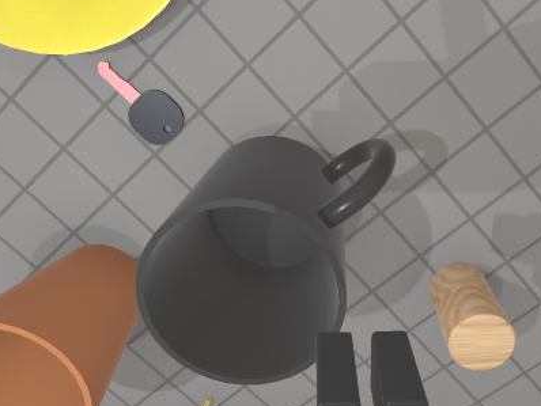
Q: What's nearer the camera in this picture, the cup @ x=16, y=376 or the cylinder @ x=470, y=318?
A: The cylinder.
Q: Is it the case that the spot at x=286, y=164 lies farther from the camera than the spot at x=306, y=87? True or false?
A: False.
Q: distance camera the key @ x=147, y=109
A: 28.4 centimeters.
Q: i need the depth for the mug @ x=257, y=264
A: 30.6 centimeters.
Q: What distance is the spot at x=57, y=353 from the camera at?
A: 22.0 centimeters.
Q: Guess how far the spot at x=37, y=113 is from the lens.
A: 29.6 centimeters.
